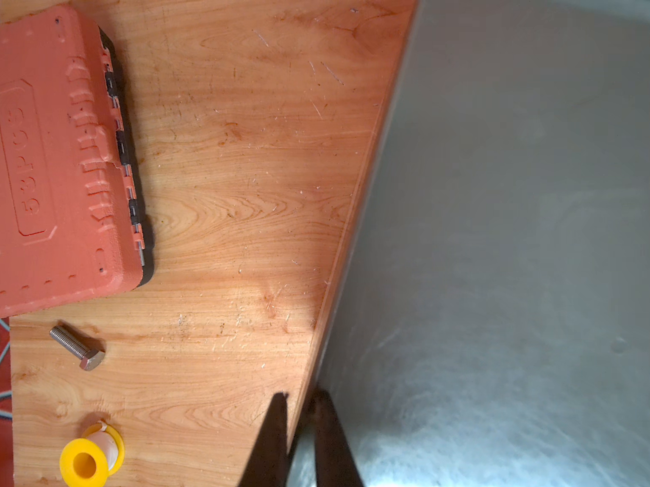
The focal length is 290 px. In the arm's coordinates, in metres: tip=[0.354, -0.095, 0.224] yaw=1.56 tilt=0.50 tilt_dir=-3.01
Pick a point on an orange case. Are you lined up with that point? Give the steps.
Orange case: pixel (23, 117)
Spot straight below the gripper: (300, 406)
Offset right in the image ≈ -0.276 m
Offset up in the image ≈ 0.171 m
Image right, in the arm's axes = (cos(yaw), sin(yaw)) = (cos(1.56), sin(1.56)) = (0.011, 1.000)
Image up, in the arm's axes = (-sin(yaw), cos(yaw)) = (-1.000, 0.011)
Move = offset right · image right + offset up · image up = -0.276 · (0.011, 1.000) + 0.171 · (-1.000, 0.011) = (-0.174, -0.274) m
Goal = tip + move = (0.354, -0.095) + (-0.174, -0.274) = (0.180, -0.369) m
Length of the move = √((-0.174)² + (-0.274)²) = 0.325 m
Lined up (within 0.02 m)? 0.325 ≥ 0.02, so no
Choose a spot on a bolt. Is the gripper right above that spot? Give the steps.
Bolt: pixel (91, 357)
Spot straight below the gripper: (300, 406)
Offset right in the image ≈ -0.248 m
Offset up in the image ≈ -0.058 m, ignoring height (the point only appears above the landing spot because of the viewpoint)
Image right, in the arm's axes = (cos(yaw), sin(yaw)) = (cos(1.56), sin(1.56)) = (0.011, 1.000)
Image up, in the arm's axes = (-sin(yaw), cos(yaw)) = (-1.000, 0.011)
Move = offset right · image right + offset up · image up = -0.248 · (0.011, 1.000) + (-0.058) · (-1.000, 0.011) = (0.055, -0.249) m
Goal = tip + move = (0.354, -0.095) + (0.055, -0.249) = (0.409, -0.344) m
Length of the move = √(0.055² + (-0.249)²) = 0.255 m
Lined up (within 0.02 m)? 0.255 ≥ 0.02, so no
